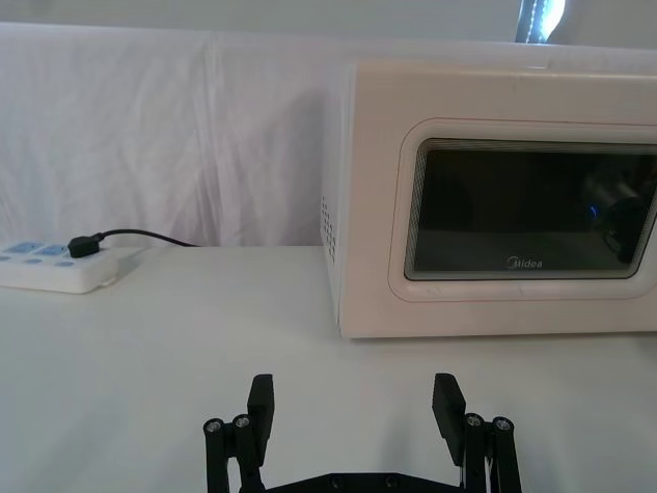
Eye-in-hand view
* **power strip in frame:** 1.
* **the point at <58, 273> distance from viewpoint:** 476 millimetres.
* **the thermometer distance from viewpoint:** Thermometer not found.
* **camera range to the point at <249, 446>:** 146 millimetres.
